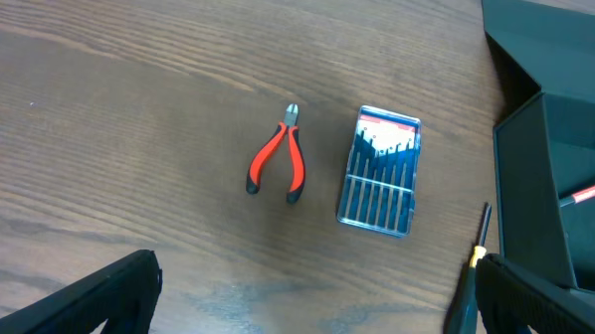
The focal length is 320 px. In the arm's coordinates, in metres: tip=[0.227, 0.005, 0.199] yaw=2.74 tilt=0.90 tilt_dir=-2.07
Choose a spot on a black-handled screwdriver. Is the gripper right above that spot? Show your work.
Black-handled screwdriver: at (463, 314)
Spot straight below the gripper: (288, 293)
Gap right in the picture ≈ 0.156 m
Gap up in the picture ≈ -0.016 m
Picture right, in the arm's axes = (cos(yaw), sin(yaw)) = (cos(2.74), sin(2.74)) = (-0.920, 0.391)
Picture up, in the arm's axes = (-sin(yaw), cos(yaw)) = (-0.391, -0.920)
Move = gap right × picture right + gap up × picture up = 0.156 × (-0.920, 0.391) + (-0.016) × (-0.391, -0.920) = (-0.137, 0.076) m
New position = tip + move = (0.227, 0.005) + (-0.137, 0.076) = (0.090, 0.081) m
Length of the move = √((-0.137)² + 0.076²) = 0.157 m
Lined up (within 0.02 m)? 0.157 ≥ 0.02, so no
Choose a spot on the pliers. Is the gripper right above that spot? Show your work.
Pliers: at (287, 126)
Spot straight below the gripper: (288, 293)
Gap right in the picture ≈ -0.010 m
Gap up in the picture ≈ 0.163 m
Picture right, in the arm's axes = (cos(yaw), sin(yaw)) = (cos(2.74), sin(2.74)) = (-0.920, 0.391)
Picture up, in the arm's axes = (-sin(yaw), cos(yaw)) = (-0.391, -0.920)
Move = gap right × picture right + gap up × picture up = -0.010 × (-0.920, 0.391) + 0.163 × (-0.391, -0.920) = (-0.055, -0.154) m
New position = tip + move = (0.227, 0.005) + (-0.055, -0.154) = (0.172, -0.149) m
Length of the move = √((-0.055)² + (-0.154)²) = 0.164 m
Lined up (within 0.02 m)? 0.164 ≥ 0.02, so no
